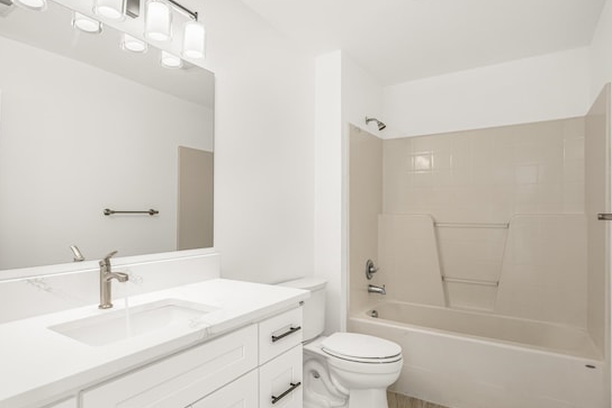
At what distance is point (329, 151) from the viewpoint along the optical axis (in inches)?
107

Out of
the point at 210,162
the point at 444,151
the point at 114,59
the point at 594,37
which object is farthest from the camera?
the point at 444,151

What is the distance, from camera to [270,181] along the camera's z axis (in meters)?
2.28

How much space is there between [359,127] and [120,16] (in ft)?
6.39

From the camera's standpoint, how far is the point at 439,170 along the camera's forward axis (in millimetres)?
3210

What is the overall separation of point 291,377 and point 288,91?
1.80m

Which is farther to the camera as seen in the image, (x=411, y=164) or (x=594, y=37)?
(x=411, y=164)

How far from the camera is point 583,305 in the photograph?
258 cm

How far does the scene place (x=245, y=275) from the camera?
2.05 m

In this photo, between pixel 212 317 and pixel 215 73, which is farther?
pixel 215 73

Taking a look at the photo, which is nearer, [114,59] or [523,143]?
[114,59]

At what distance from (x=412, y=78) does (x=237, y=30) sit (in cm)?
179

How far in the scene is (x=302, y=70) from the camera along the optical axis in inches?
104

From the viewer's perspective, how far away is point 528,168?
9.50ft

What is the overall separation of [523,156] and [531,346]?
144 cm

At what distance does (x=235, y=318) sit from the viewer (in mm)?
1089

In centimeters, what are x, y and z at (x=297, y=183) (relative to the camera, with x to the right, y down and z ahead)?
(-6, -14, 256)

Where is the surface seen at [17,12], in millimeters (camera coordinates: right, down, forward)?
(-910, -602, 1126)

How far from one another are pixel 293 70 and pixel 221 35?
72 cm

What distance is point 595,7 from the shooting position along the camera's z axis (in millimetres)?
2230

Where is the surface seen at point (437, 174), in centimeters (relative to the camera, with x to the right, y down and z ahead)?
(112, -25, 322)

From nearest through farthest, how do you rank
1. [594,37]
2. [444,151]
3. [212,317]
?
1. [212,317]
2. [594,37]
3. [444,151]

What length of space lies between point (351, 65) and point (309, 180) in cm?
95
